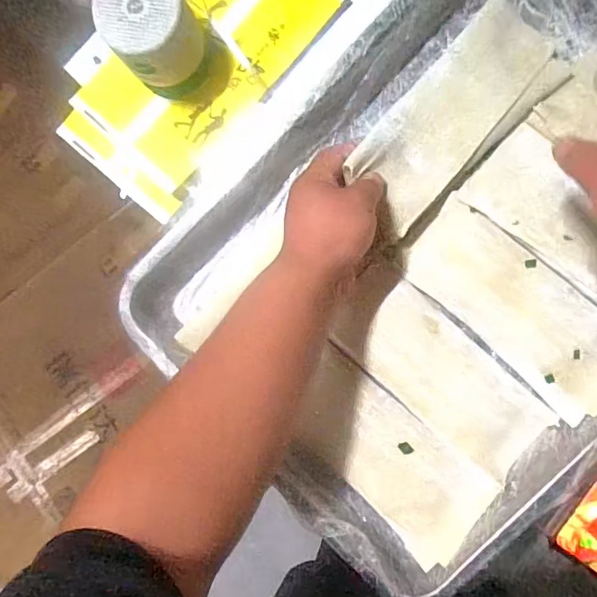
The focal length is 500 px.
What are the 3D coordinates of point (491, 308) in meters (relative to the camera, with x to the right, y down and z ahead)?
(0.172, 0.009, 0.435)

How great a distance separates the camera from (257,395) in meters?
0.329

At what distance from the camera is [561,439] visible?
0.433m

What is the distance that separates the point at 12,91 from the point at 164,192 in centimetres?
115.0

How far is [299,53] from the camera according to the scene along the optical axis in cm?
48.1

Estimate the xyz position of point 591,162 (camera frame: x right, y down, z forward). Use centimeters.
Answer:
(18.8, -8.7, 31.2)

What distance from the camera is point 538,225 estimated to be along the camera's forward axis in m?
0.435

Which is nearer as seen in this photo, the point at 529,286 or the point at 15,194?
the point at 529,286

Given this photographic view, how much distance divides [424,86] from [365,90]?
0.177 feet

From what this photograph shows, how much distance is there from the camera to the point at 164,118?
49.0 cm

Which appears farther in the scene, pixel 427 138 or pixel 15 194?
pixel 15 194

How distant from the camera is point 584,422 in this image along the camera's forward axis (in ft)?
1.396

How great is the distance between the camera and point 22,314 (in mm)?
1445

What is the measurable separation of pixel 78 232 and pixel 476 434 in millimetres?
1320

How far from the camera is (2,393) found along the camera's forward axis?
56.64 inches

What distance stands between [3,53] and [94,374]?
0.847m

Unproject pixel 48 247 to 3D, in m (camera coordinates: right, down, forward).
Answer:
(-0.715, -0.147, 1.467)

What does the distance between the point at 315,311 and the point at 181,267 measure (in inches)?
6.67

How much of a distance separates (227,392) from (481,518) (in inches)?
10.77

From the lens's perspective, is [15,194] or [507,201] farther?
[15,194]

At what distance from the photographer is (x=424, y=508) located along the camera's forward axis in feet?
1.445
